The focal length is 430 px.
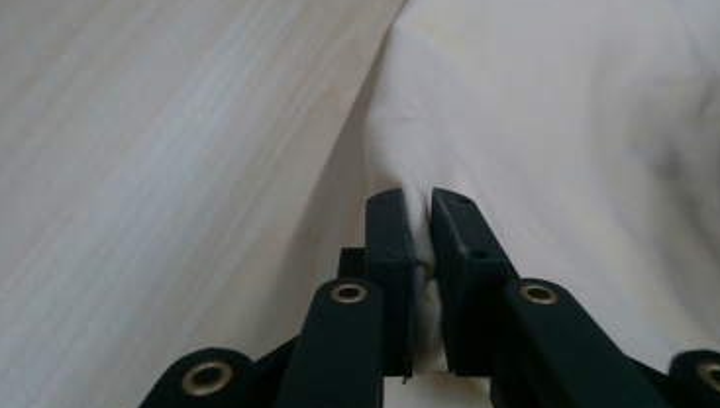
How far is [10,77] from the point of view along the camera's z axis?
0.562 ft

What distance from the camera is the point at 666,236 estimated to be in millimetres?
197

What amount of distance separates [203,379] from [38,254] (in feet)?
0.400

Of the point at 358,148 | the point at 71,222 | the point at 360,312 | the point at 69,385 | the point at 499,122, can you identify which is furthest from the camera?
the point at 499,122

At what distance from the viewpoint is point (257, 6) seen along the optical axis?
0.209 m

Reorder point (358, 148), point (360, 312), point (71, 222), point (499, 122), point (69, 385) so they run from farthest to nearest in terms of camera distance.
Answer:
point (499, 122) > point (358, 148) > point (71, 222) > point (69, 385) > point (360, 312)

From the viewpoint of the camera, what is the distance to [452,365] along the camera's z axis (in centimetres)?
8.3

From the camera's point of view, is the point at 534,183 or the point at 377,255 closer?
the point at 377,255

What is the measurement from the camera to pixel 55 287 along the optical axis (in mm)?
142

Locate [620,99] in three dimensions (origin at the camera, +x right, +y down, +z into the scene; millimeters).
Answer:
(145, -58, 227)

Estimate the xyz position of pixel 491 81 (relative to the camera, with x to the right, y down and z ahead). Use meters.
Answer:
(0.068, -0.063, 0.215)

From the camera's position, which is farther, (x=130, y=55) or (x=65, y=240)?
(x=130, y=55)

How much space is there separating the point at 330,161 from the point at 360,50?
0.067 meters

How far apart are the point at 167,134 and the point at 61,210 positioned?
4.5 cm

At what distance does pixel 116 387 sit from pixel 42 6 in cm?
16.3

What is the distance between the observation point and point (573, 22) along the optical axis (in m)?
0.246

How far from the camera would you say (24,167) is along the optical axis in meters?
0.157

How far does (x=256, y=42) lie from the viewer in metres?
0.199

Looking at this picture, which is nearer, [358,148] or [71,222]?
[71,222]

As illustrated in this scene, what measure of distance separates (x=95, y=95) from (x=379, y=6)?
0.141m

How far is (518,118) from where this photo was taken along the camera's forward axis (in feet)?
0.687

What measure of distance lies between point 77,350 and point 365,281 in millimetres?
110

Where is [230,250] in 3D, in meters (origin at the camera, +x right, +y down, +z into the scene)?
(-0.046, 0.017, 0.156)
